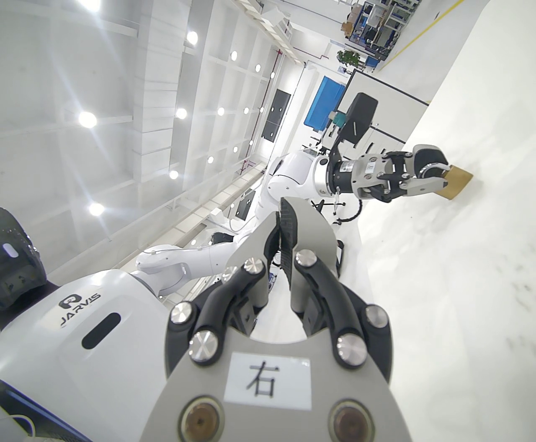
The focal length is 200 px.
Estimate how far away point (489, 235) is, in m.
0.202
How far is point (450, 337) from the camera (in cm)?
19.6
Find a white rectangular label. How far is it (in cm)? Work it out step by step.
Pixel: (257, 379)
Opposite edges: (228, 377), (311, 385)
Span in the image = sqrt((311 - 228)^2 + (385 - 377)^2) = 83 px
Physical span ≈ 2.2 cm
Distance = focal length * physical span / span in the image = 200 * 2.2 / 83 = 5.3 cm
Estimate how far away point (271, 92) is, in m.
5.885
